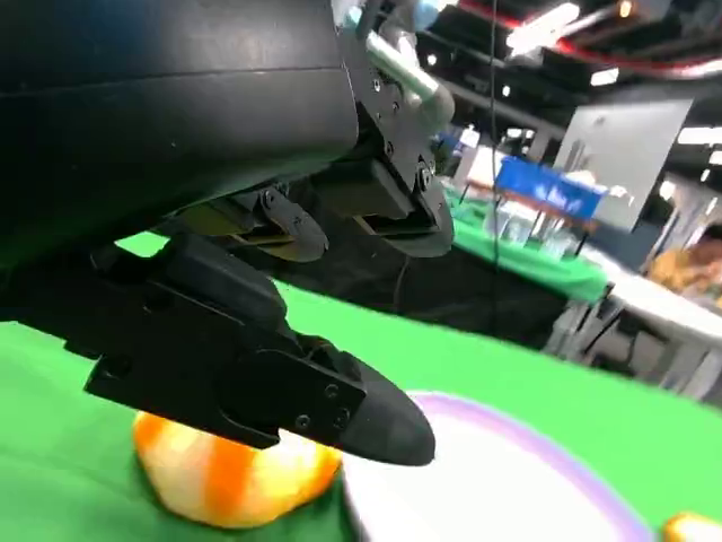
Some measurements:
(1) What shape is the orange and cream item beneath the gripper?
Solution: It has a rounded, bun-like shape.
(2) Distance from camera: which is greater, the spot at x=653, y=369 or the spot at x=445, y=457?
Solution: The spot at x=653, y=369.
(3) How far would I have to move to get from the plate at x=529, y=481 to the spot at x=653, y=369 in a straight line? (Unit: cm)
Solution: 110.7 centimetres.
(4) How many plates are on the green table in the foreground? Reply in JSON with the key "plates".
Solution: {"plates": 1}
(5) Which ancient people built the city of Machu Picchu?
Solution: The Inca built Machu Picchu.
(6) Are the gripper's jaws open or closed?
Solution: They are open.
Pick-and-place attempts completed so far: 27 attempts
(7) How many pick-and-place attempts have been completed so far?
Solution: 27 pick-and-place attempts have been completed so far.
